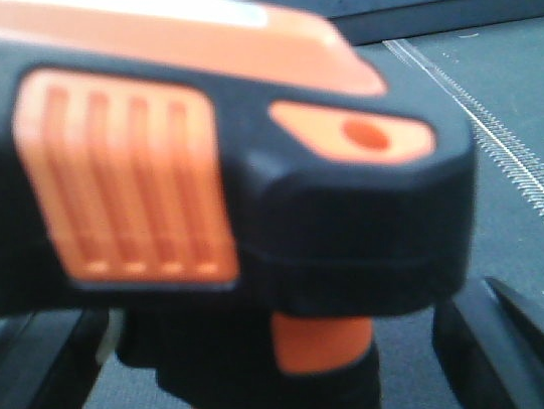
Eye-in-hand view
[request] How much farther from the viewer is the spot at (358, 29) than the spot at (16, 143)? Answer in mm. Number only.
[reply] 588
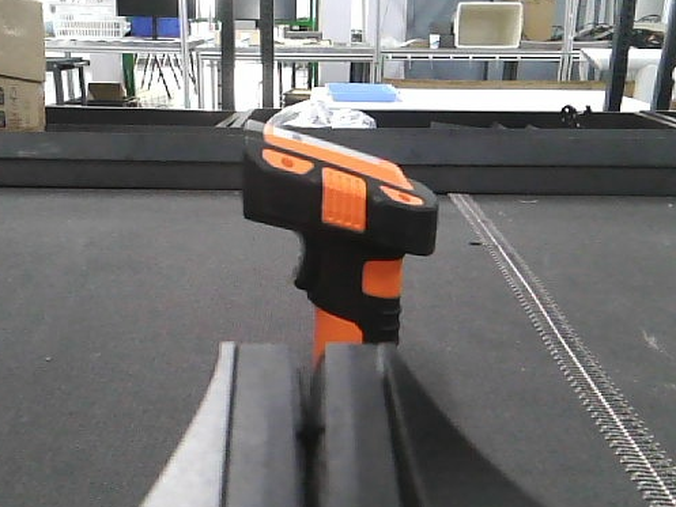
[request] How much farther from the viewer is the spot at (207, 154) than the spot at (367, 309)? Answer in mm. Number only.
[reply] 565
